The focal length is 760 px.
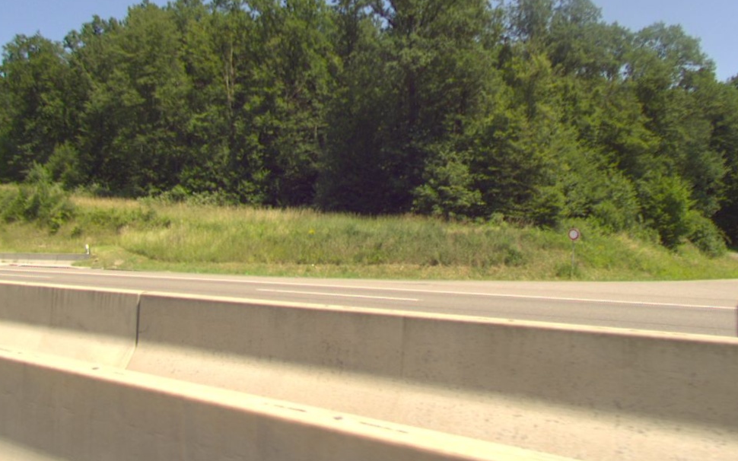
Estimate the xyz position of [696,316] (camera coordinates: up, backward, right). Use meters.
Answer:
(-1.72, -16.41, 6.77)

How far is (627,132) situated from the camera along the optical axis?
6076cm

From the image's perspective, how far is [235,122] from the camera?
250ft

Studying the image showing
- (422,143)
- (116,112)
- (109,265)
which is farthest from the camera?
(116,112)

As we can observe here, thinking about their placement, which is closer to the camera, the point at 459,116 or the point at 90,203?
the point at 459,116

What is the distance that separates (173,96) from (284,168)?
566 inches

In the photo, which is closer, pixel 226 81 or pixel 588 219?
pixel 588 219

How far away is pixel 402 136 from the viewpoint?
5130cm

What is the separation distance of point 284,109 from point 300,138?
6658mm

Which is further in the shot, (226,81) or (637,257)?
(226,81)

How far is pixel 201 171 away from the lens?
69647 millimetres

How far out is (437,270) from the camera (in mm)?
39350

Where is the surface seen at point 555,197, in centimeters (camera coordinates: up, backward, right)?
(194, -4640, 1108)

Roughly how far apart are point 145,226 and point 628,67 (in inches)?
1870

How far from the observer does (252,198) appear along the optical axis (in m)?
61.9

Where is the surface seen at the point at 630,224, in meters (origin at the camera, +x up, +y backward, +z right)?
(0.41, -56.09, 18.59)

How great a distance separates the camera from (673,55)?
72482mm

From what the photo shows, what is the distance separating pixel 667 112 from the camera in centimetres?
6974

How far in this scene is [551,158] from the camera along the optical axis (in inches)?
1876

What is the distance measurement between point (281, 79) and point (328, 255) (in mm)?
30949

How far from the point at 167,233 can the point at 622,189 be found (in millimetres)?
31656

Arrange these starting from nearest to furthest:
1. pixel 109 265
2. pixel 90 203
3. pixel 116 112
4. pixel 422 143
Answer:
1. pixel 109 265
2. pixel 422 143
3. pixel 90 203
4. pixel 116 112

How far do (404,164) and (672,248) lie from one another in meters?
21.1
